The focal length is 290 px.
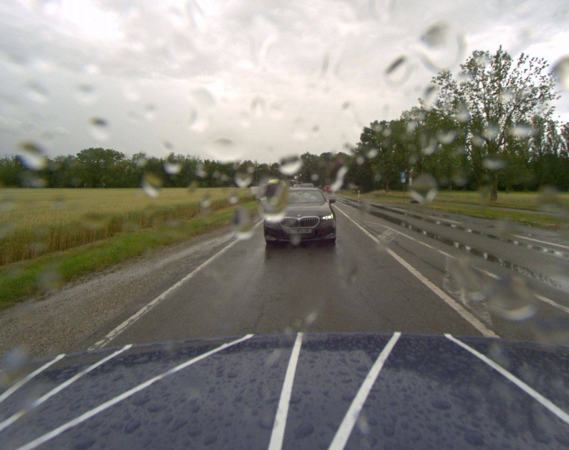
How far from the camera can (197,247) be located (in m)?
8.56

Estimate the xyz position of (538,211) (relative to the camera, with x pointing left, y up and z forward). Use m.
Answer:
(-17.34, 0.90, 18.49)

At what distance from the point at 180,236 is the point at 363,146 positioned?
47.7 meters

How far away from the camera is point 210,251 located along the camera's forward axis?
800cm

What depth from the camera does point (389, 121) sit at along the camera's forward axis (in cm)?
4926

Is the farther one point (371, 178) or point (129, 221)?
point (371, 178)

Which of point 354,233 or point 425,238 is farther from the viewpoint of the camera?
point 354,233

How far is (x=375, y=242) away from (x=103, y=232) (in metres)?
9.36

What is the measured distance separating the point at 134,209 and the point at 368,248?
11884 millimetres

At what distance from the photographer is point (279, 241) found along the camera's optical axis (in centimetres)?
705

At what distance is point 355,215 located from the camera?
50.3 feet

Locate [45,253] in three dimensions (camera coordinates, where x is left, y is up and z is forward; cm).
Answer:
(668, -73, 866)

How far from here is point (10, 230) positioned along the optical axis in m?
8.20

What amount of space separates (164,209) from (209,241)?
7.00m

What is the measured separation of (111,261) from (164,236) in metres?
2.54

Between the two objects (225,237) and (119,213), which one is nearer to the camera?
(225,237)

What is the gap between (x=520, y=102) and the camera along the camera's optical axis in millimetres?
21176

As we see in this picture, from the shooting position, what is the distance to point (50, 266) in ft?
24.1

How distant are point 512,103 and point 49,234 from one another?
101 feet

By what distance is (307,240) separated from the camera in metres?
6.91

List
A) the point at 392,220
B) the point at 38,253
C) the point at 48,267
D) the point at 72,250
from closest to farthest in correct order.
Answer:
the point at 48,267, the point at 38,253, the point at 72,250, the point at 392,220

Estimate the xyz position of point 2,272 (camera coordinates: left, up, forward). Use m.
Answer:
(6.60, -1.05, 7.37)

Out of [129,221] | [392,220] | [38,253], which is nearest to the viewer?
[38,253]
